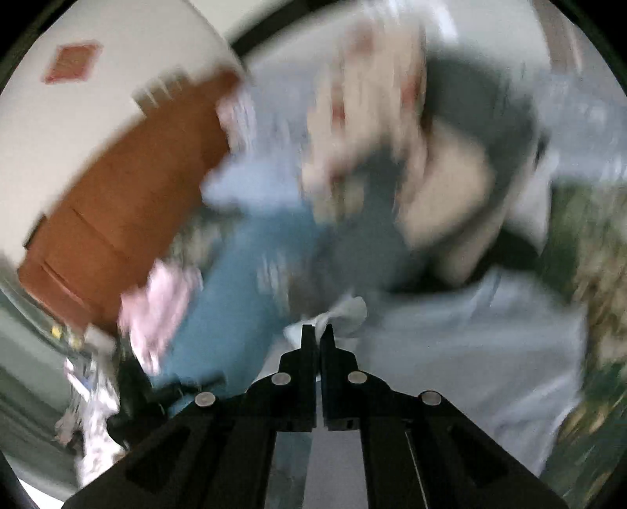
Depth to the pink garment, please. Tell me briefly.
From the lens, the pink garment is about 52.8 centimetres away.

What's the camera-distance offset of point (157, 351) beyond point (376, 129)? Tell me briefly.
The distance from the camera to point (157, 351) exceeds that to point (376, 129) by 29.3 centimetres.

